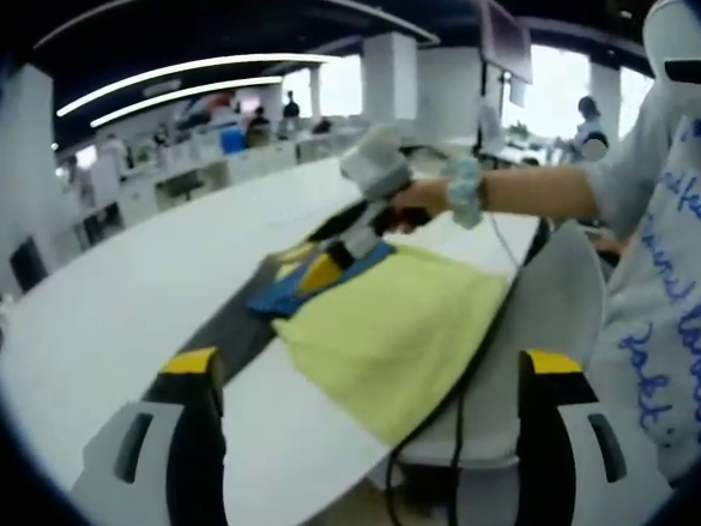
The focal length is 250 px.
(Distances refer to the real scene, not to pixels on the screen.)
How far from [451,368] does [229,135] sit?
8.996 ft

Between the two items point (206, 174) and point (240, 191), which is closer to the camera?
point (240, 191)

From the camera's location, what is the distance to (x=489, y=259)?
0.51m

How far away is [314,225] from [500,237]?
1.636 ft

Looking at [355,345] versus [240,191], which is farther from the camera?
[240,191]

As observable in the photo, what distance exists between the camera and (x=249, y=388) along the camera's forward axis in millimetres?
293

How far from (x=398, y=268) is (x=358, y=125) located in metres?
3.06

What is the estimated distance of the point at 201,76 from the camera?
13.253 feet

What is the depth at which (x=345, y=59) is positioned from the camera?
173.47 inches

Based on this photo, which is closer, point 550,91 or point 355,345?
point 355,345

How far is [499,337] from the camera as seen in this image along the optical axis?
0.34m

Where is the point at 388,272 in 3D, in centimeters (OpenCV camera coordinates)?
(7.4, 1.9, 49.1)

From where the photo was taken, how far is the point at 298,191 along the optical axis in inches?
37.32

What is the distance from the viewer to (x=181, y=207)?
922 millimetres

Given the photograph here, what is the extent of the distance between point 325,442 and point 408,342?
0.18 metres

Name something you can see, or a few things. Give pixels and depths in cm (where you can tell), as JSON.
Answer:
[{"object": "black cable", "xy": [459, 428]}, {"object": "pale scrunchie", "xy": [464, 194], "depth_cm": 25.6}, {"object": "yellow garment", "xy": [387, 332], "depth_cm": 36.6}]

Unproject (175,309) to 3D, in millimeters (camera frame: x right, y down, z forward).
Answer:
(-350, 98, 415)

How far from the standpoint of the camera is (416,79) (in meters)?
3.89
